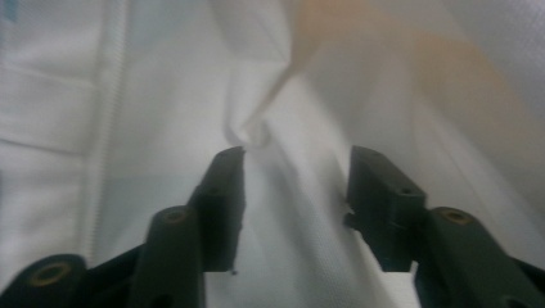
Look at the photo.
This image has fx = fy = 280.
### Could you figure out which of point (x=441, y=234) and point (x=275, y=213) is farther away?
Looks like point (x=275, y=213).

### How far are point (x=193, y=139) and point (x=275, y=213) from each other in inches?
2.1 in or so.

### how far away is point (x=441, y=234) from point (x=292, y=225)
Give it in inches.
roughly 2.1 in

### Not the pixel distance, the real one: how far is point (x=193, y=143) from point (x=243, y=139) in inches?
Best guess: 1.0 in.

### From the camera, how far is point (x=193, y=143) in inches?
Point (x=193, y=143) sits about 5.0 in away.

